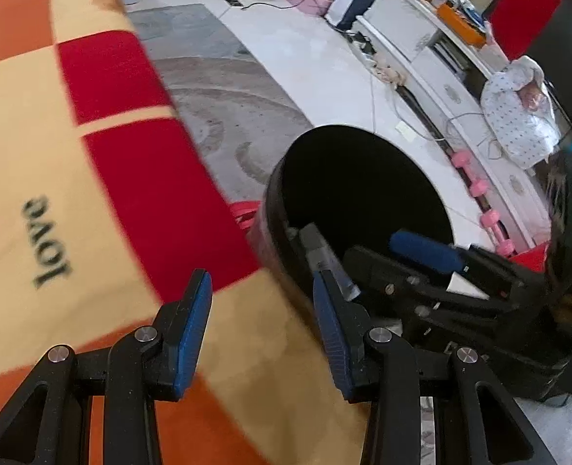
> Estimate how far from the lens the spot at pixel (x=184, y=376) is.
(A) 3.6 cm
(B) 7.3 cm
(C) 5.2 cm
(B)
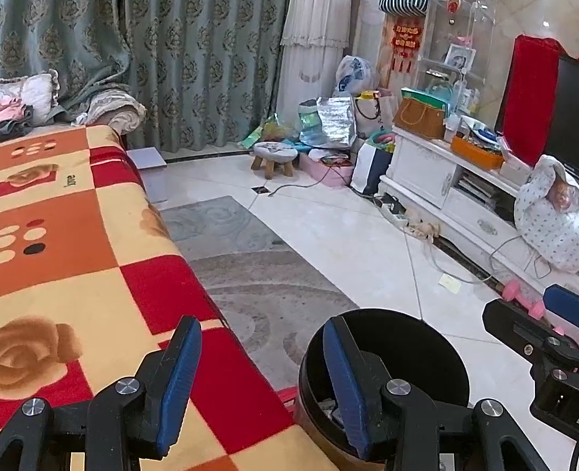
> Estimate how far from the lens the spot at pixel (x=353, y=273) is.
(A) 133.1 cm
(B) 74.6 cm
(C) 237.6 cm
(A)
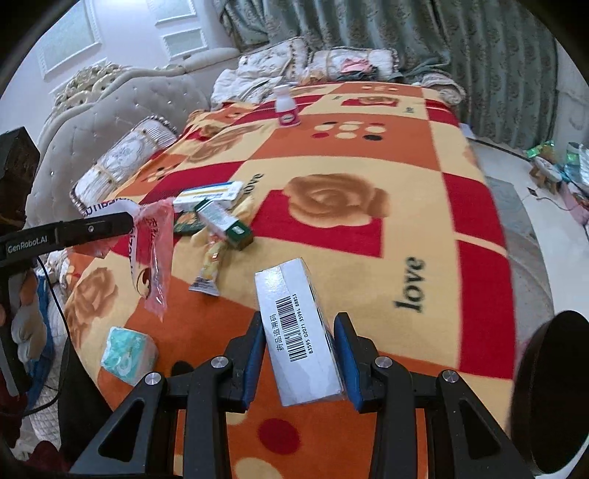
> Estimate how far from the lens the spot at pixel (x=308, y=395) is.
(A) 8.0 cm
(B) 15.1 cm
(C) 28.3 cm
(A)
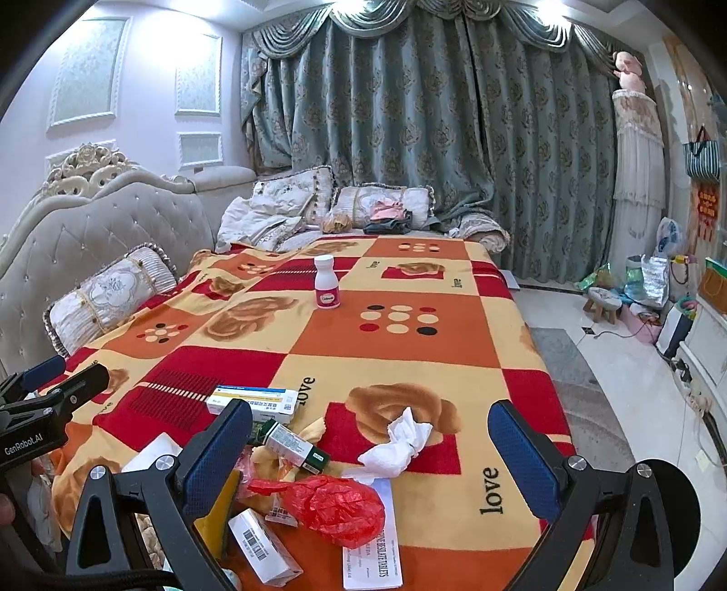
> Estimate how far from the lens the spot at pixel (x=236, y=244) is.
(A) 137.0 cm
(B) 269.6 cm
(A)
